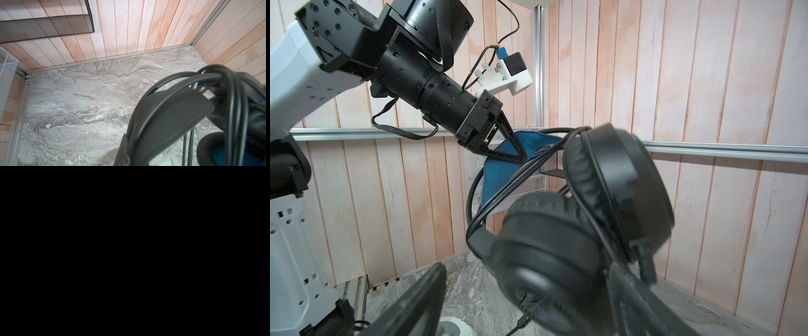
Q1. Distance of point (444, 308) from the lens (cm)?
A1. 49.0

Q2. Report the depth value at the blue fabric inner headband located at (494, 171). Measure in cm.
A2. 25.2

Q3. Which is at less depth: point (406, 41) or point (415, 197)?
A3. point (406, 41)

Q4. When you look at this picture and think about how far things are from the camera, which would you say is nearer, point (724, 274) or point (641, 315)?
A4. point (641, 315)

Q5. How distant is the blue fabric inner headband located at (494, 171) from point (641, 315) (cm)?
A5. 20.5

